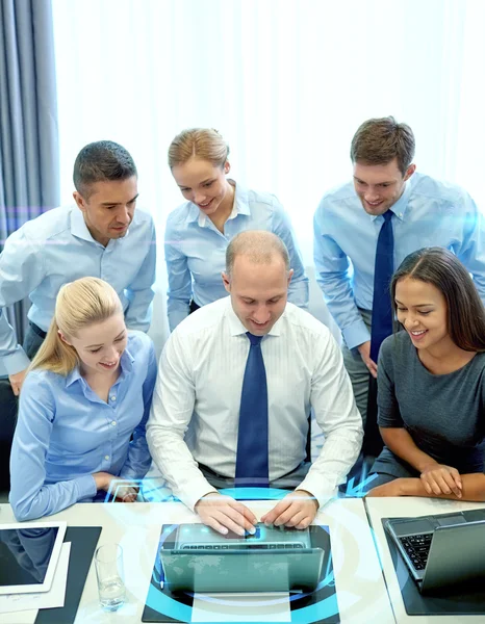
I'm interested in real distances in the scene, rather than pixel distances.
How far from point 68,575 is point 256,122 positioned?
2161 mm

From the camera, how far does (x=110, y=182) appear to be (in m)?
2.04

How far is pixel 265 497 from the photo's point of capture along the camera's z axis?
160 cm

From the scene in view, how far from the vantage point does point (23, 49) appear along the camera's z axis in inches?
108

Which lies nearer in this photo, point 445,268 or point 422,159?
point 445,268

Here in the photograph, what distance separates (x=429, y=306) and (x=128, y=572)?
961mm

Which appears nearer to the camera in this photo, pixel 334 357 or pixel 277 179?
pixel 334 357

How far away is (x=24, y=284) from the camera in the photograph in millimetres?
2250

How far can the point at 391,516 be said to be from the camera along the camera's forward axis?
1.50 metres

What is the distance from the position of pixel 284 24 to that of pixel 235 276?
1.57 metres

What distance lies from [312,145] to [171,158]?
102 cm

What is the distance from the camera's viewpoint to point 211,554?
1.27m

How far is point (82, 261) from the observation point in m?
2.28

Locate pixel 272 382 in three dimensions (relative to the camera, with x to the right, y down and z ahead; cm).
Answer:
(8, 19, 186)

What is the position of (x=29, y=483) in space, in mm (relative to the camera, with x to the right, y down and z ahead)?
(-478, 384, 1562)

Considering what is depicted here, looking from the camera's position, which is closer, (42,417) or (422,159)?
(42,417)

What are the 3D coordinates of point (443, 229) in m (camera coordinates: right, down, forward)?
(0.68, -0.28, 2.34)

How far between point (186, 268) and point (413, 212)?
816 millimetres

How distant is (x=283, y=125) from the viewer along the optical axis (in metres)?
2.99

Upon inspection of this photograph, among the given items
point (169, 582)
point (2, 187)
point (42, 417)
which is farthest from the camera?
point (2, 187)

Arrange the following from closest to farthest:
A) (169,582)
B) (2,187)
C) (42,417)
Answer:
(169,582), (42,417), (2,187)

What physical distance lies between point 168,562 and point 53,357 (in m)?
0.67

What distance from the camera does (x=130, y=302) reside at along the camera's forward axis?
97.0 inches
